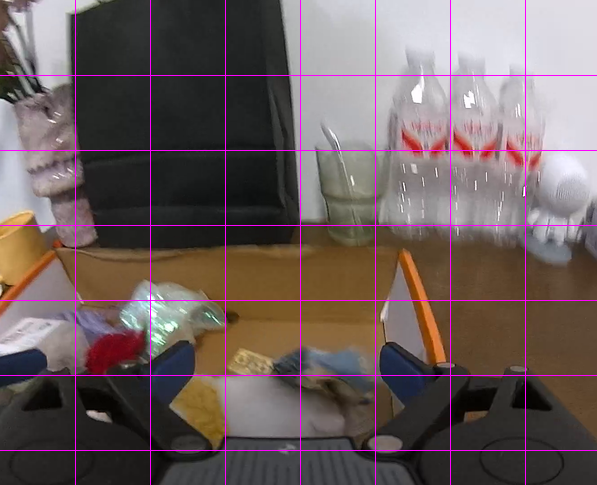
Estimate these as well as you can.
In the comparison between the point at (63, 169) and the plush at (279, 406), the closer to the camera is the plush at (279, 406).
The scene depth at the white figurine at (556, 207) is 0.33 m.
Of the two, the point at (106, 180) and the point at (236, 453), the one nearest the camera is the point at (236, 453).
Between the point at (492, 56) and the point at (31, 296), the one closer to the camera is the point at (31, 296).
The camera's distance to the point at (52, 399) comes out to 0.06 m.
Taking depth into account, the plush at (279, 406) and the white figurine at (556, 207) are 0.40 m apart.
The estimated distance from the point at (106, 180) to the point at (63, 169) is 0.09 m.
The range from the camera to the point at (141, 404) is 0.06 m.
